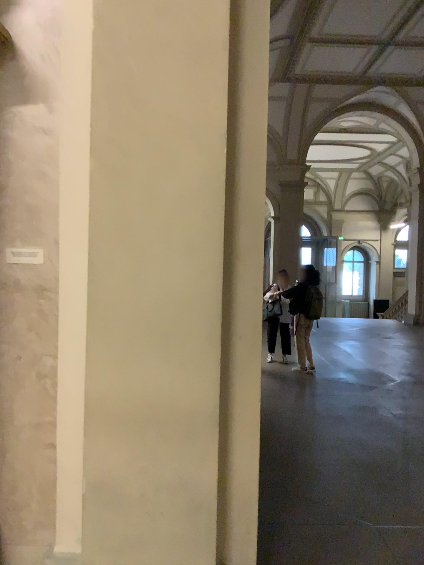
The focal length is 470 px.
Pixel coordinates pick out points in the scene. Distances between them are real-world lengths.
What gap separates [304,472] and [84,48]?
317cm

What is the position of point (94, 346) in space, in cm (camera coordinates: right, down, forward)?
(-46, 26, 185)

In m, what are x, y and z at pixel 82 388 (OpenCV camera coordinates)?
(-0.58, 0.47, 2.07)

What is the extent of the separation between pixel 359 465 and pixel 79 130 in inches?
128

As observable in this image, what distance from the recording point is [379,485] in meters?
3.42

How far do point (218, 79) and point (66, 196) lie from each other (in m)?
0.84

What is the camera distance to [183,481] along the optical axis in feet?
6.26

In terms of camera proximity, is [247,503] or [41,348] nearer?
[247,503]

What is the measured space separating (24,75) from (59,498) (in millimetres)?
1972

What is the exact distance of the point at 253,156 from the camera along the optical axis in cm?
205

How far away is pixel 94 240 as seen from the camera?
1.85 meters

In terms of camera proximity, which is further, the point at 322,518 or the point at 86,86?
the point at 322,518

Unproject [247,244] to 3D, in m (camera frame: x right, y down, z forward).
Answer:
(0.15, -0.16, 2.06)

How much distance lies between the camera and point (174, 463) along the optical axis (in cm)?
191

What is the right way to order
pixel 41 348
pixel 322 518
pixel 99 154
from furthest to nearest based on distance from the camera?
1. pixel 322 518
2. pixel 41 348
3. pixel 99 154

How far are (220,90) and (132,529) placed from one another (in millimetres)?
1802

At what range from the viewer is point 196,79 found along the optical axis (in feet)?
6.11

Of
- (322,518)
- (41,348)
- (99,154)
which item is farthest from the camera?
(322,518)

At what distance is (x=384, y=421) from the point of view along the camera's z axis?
4883 millimetres

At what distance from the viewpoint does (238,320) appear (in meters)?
2.08

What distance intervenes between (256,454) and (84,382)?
0.83 meters

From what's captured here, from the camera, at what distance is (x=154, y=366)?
6.22ft
